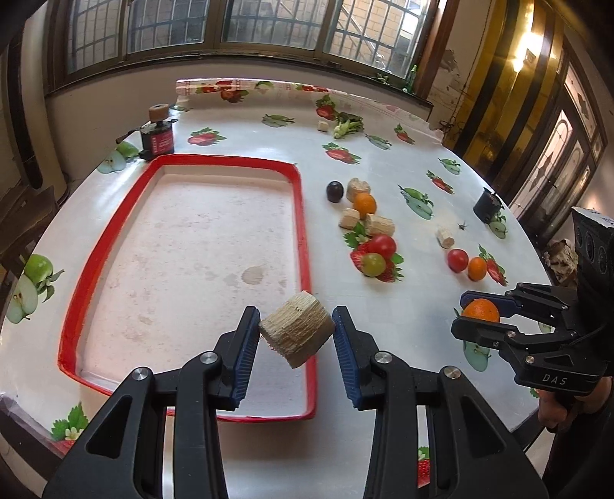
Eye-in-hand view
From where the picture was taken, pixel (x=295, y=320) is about 10.5 cm away.
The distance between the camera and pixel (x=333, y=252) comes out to 26.4 cm.
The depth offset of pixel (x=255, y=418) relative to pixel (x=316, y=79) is -96.1 cm.
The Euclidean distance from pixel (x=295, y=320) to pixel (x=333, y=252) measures 16.7 cm.
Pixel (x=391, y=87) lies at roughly 107.5 cm from the camera.
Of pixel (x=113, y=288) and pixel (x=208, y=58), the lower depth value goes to pixel (x=113, y=288).
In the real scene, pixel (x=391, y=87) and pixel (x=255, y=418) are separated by 156.3 cm, point to point.
